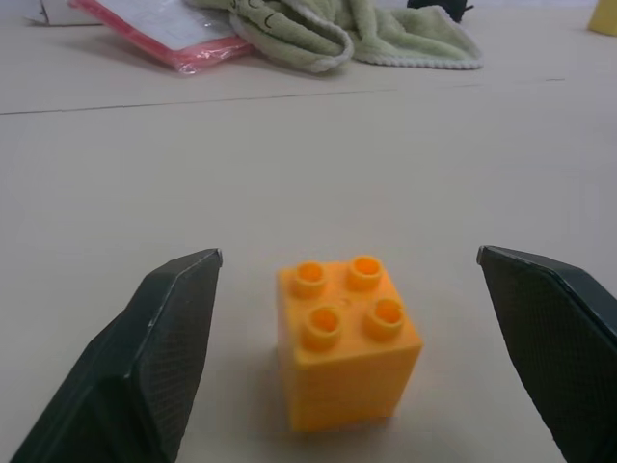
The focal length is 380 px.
Prompt: How much distance separates the camera from the spot at <539, 301> (metres)? Return JSON.
Response: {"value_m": 0.074}

Prompt: Tell me the distance from the camera to the orange cube. Give it in metres. Return JSON.
Response: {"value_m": 0.089}

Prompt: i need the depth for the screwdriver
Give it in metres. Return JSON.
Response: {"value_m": null}

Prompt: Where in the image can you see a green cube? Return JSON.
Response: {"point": null}

Prompt: The spot at <213, 276>: more than 0.18 m from the lens or not? Return JSON.
Response: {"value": false}

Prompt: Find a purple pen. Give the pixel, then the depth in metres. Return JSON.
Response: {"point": null, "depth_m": null}

